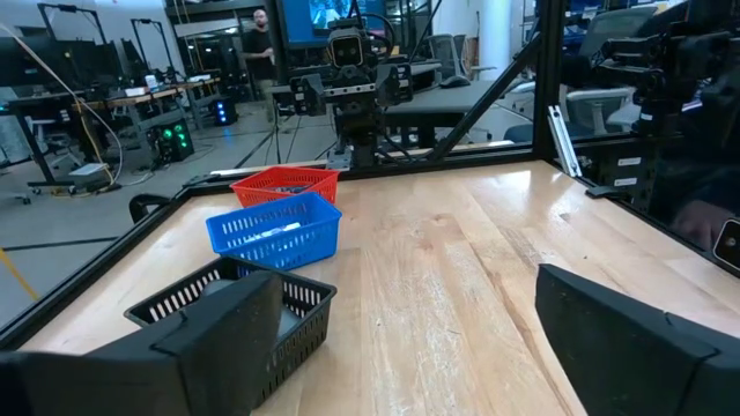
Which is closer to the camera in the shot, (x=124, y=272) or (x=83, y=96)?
(x=124, y=272)

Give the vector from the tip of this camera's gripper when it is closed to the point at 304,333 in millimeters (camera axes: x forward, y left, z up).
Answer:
(199, 66, -81)

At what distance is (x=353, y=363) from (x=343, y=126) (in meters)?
0.503

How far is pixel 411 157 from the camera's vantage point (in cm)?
78.1

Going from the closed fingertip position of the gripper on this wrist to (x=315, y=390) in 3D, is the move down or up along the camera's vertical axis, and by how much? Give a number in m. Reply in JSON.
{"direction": "down", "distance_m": 0.121}

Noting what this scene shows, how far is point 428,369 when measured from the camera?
0.991 ft

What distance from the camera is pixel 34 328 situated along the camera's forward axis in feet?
1.303

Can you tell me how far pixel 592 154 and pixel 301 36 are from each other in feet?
3.156

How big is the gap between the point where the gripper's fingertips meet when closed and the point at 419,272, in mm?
329

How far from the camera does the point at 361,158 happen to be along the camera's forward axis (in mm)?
756

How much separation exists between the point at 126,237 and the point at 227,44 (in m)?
4.996

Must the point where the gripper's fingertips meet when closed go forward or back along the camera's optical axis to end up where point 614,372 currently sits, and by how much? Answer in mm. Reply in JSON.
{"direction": "back", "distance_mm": 34}

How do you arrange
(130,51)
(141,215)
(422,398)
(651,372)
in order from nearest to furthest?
(651,372)
(422,398)
(141,215)
(130,51)

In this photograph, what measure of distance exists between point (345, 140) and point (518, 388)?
58.7cm

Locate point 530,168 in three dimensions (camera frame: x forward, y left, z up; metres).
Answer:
(0.715, -0.301, 0.084)

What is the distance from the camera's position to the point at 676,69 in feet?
2.231

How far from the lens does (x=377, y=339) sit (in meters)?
0.340

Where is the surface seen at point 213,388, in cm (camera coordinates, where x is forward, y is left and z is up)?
(7.0, 3.0, -3.3)

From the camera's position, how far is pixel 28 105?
3.610 m

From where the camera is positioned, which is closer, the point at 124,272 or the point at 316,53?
the point at 124,272

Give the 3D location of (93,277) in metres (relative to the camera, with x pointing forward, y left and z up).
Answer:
(0.483, 0.365, -0.086)

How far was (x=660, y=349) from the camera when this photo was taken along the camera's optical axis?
65 mm

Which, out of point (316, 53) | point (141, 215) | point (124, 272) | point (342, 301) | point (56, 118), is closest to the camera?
point (342, 301)

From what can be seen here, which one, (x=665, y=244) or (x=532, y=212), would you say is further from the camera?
(x=532, y=212)

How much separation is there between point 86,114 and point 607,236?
4.787 m

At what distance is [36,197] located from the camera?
3.815m

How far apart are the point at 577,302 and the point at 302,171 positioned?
2.009 feet
